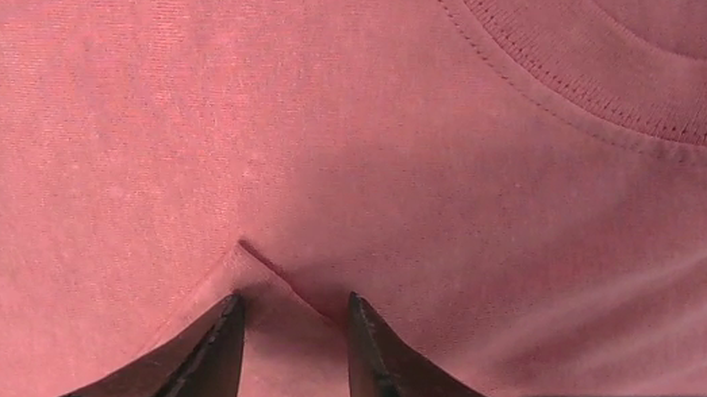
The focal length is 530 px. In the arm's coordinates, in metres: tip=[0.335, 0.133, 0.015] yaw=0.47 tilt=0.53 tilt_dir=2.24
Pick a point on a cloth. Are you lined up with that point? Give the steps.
Cloth: at (465, 124)
Spot straight below the gripper: (295, 304)
Gap right in the picture ≈ 0.042 m
Gap up in the picture ≈ 0.052 m
Picture right, in the arm's axes = (cos(yaw), sin(yaw)) = (cos(0.47), sin(0.47)) = (0.892, 0.453)
Picture up, in the arm's axes = (-sin(yaw), cos(yaw)) = (-0.453, 0.892)
Move = gap right · picture right + gap up · picture up = 0.042 · (0.892, 0.453) + 0.052 · (-0.453, 0.892) = (0.014, 0.065) m
Goal = tip + move = (0.335, 0.133) + (0.014, 0.065) = (0.349, 0.198) m
Distance to move = √(0.014² + 0.065²) = 0.066 m
Lined up (within 0.02 m)? 0.066 ≥ 0.02, so no
